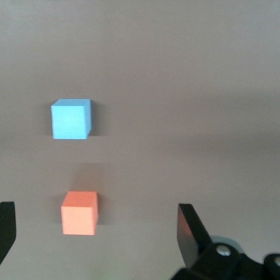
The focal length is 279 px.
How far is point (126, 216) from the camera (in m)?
0.596
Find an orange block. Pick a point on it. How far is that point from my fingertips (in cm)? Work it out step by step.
Where the fingertips would meet: at (99, 209), depth ≈ 16.4 cm
Orange block: at (79, 212), depth ≈ 53.6 cm
Forward = object depth - fingertip depth = 53.6 - 16.4 = 37.2 cm
Right of the fingertips ≈ -6.1 cm
Down from the fingertips ≈ 14.0 cm
Straight-line distance = √(forward² + right² + down²) = √(37.2² + (-6.1)² + 14.0²) = 40.2 cm
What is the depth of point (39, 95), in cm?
54.1
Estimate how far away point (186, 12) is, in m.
0.487
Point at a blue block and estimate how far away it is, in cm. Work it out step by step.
Pixel: (71, 119)
Edges: (52, 119), (91, 119)
Span in pixels = 91 - 52 = 39 px
Physical span ≈ 7.4 cm
Distance = focal length × physical span / span in pixels = 279 × 7.4 / 39 = 52.9 cm
